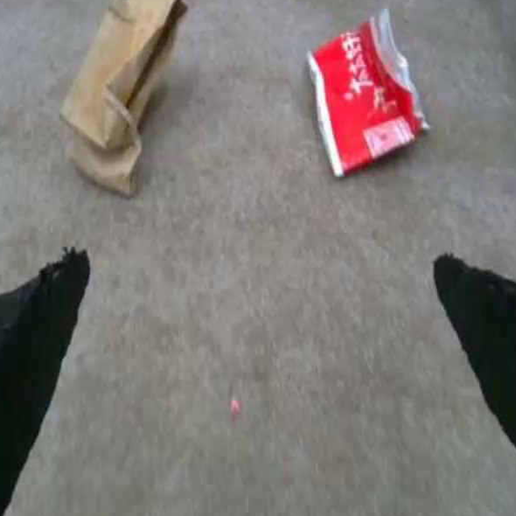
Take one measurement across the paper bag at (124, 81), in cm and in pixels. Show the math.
Real span ≈ 6.7 cm
Edge pixels: (80, 69), (153, 89)
Apparent span = √((153 − 80)² + (89 − 69)²) = 76 px
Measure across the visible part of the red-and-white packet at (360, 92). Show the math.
Real span ≈ 9.0 cm
Edge pixels: (317, 108), (409, 76)
Apparent span = √((409 − 317)² + (108 − 76)²) = 97 px
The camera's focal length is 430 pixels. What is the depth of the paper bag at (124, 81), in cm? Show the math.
Distance = focal length × real span ÷ apparent span = 430 × 6.7 ÷ 76 = 37.9 cm
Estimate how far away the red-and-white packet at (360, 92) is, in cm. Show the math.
Distance = focal length × real span ÷ apparent span = 430 × 9.0 ÷ 97 = 39.9 cm
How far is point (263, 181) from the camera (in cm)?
38.8
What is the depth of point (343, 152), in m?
0.383
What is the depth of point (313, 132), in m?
0.423
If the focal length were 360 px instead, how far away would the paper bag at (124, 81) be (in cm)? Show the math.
Distance = focal length × real span ÷ apparent span = 360 × 6.7 ÷ 76 = 31.7 cm
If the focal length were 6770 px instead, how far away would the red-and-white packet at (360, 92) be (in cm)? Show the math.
Distance = focal length × real span ÷ apparent span = 6770 × 9.0 ÷ 97 = 628.1 cm
